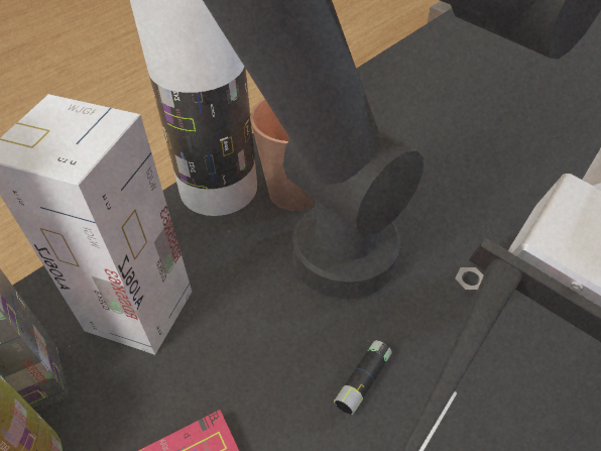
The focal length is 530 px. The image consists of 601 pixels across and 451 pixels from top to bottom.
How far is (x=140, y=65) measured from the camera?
2207 mm

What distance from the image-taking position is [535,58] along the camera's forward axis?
0.779m

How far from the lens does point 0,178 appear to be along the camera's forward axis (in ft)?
1.105

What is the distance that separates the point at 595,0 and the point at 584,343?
27.9 cm

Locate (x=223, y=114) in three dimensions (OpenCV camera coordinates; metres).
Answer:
(-0.070, -0.101, 0.489)

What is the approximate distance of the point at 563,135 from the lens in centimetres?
66.2

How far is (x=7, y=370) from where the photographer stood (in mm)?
383

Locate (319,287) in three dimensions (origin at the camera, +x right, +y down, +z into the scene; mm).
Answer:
(17, 58, 498)

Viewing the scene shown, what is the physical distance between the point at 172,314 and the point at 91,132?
19.6 cm

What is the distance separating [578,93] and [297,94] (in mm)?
559

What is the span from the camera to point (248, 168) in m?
0.560

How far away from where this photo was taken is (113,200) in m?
0.350

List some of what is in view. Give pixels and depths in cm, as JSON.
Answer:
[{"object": "box", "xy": [95, 216], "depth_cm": 33.5}, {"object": "nut", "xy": [467, 275], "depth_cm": 51.3}, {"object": "battery", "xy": [363, 377], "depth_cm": 43.0}]

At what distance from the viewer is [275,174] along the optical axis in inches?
21.25
